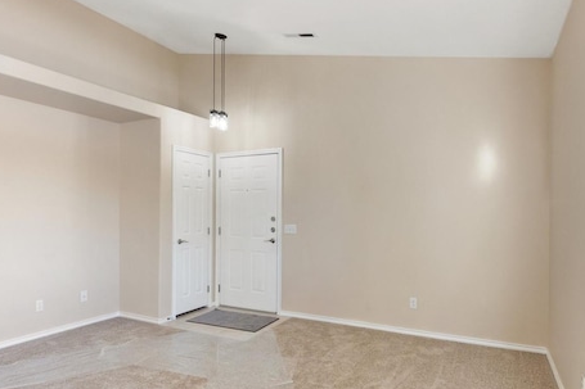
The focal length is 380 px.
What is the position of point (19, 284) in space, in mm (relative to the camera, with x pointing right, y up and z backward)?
(-2710, -902, -3715)

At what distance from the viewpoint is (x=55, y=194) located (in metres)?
4.06

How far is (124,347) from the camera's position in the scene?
3.59 metres

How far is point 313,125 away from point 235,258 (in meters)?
2.02

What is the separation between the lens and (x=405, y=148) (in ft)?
13.8

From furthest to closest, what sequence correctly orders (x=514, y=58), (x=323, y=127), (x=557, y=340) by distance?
(x=323, y=127) > (x=514, y=58) > (x=557, y=340)

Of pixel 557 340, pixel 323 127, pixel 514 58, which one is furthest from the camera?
pixel 323 127

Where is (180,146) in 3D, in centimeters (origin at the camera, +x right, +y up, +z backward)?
(-137, 57, -469)

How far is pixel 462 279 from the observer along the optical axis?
3929 millimetres

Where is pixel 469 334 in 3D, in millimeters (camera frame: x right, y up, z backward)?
(1849, -1466, -3872)

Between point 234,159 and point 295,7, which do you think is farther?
point 234,159

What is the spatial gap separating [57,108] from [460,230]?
445 centimetres

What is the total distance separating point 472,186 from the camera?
3921 millimetres

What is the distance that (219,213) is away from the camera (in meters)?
5.16

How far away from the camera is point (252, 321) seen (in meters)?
4.45

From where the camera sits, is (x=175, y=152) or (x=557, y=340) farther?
(x=175, y=152)

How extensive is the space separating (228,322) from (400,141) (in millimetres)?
2873

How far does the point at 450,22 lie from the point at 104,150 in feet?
12.9

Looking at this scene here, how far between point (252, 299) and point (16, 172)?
2954 mm

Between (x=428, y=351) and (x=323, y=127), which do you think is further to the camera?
(x=323, y=127)

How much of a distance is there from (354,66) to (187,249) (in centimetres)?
301

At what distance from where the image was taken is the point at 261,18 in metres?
3.83

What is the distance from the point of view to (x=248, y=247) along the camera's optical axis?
4.96 m
